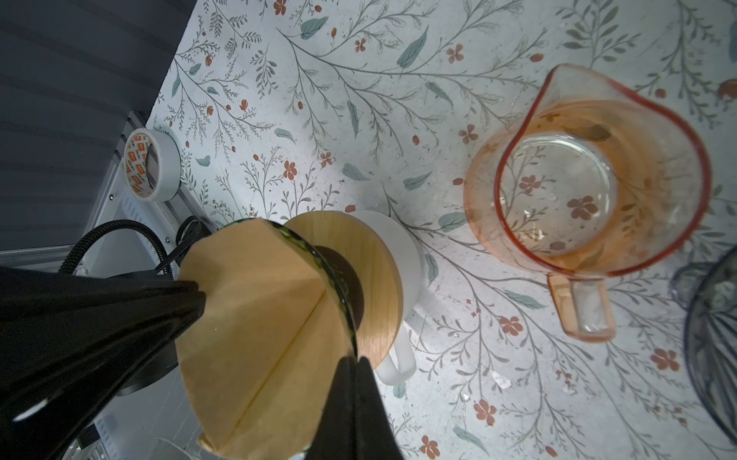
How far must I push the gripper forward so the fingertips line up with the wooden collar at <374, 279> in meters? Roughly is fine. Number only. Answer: 0.06
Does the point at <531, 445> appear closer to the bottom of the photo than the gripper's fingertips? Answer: yes
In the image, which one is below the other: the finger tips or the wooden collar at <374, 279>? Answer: the finger tips
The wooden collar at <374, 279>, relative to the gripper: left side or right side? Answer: right
